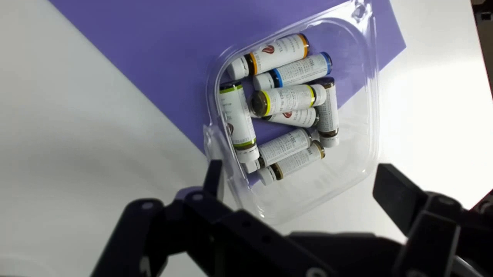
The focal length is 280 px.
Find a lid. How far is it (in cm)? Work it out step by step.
Pixel: (262, 80)
Edges: (253, 83), (272, 79)
Span in the image = √((272 - 253)² + (83 - 79)²) = 19 px
Actual span ≈ 1.9 cm
Depth = focal length × actual span / span in the image = 280 × 1.9 / 19 = 28.0 cm
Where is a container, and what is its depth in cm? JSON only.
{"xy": [337, 30], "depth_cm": 29.9}
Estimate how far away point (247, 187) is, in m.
0.332
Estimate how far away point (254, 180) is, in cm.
33.1
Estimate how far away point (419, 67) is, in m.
0.354
